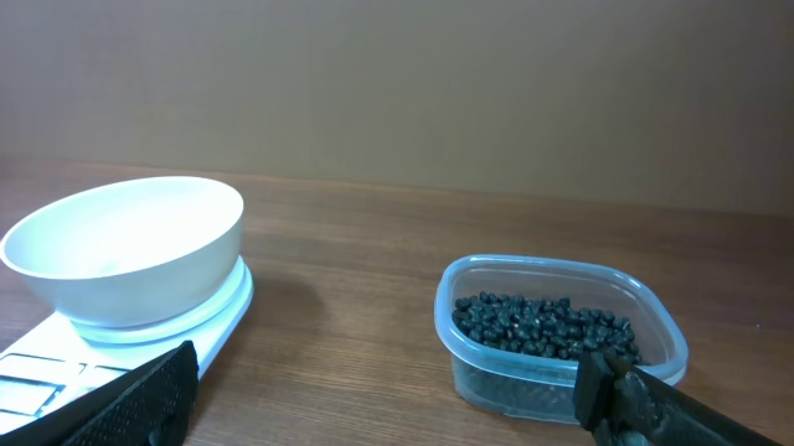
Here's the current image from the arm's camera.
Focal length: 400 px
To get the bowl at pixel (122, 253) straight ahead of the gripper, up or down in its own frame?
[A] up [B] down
B
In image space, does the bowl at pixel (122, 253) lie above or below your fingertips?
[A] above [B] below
A
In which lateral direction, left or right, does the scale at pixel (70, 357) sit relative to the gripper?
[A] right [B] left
B
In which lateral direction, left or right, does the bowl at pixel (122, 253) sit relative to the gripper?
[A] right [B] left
B
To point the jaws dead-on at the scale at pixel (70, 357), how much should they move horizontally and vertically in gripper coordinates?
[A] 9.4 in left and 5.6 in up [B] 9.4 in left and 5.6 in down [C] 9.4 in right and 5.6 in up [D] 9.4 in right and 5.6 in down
B
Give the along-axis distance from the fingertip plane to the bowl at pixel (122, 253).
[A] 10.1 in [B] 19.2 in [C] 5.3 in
A
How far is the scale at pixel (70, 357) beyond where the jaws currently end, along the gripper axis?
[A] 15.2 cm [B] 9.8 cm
A
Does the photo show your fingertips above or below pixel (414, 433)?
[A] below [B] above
B
